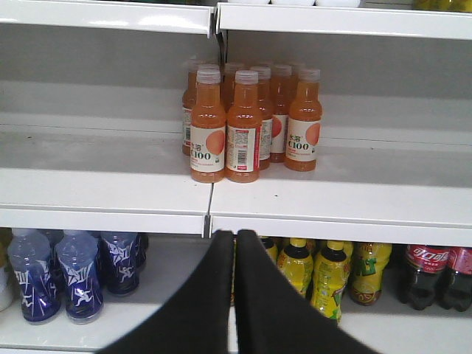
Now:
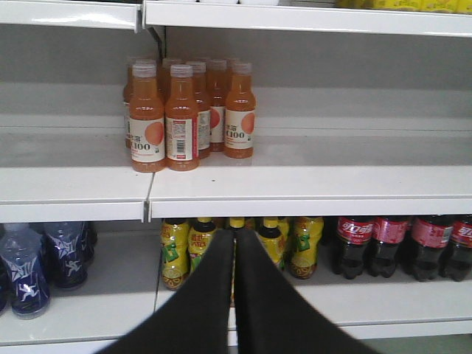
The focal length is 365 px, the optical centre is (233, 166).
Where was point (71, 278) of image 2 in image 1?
[123, 284]
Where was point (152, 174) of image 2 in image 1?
[211, 185]
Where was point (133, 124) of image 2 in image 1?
[194, 131]
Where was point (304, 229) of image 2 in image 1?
[370, 252]
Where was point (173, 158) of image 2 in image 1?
[233, 169]
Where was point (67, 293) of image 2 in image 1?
[119, 299]
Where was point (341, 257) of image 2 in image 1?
[410, 285]
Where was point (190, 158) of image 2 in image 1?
[251, 169]
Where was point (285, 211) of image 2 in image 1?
[356, 235]
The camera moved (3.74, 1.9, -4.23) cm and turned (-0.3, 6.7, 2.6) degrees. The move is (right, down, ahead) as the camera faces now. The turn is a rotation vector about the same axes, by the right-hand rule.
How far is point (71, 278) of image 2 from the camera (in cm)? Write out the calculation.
Same point in image 1: (123, 284)
Lens distortion: small
With the camera's turn undone = (123, 284) rotated by (0.3, -6.7, -2.6) degrees = (81, 293)
Disparity in y = 293 - 278 = 15 px
Pixels from centre = 293 - 166 = 127 px
Depth = (focal length * move down - pixels from centre * move ahead) / disparity = (365 * 1.9 - 127 * (-4.23)) / 15 = (693.5 - (-537.21)) / 15 = 1230.71 / 15 = 82.0 cm
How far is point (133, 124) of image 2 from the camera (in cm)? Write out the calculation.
Same point in image 1: (194, 131)
Lens distortion: small
With the camera's turn undone = (194, 131) rotated by (0.3, -6.7, -2.6) degrees = (148, 131)
Disparity in x = 148 - 133 = 15 px
Pixels from centre = 148 - 233 = -85 px
Depth = (focal length * move right - pixels from centre * move ahead) / disparity = (365 * 3.74 - (-85) * (-4.23)) / 15 = (1365.1 - 359.55) / 15 = 1005.55 / 15 = 67.0 cm
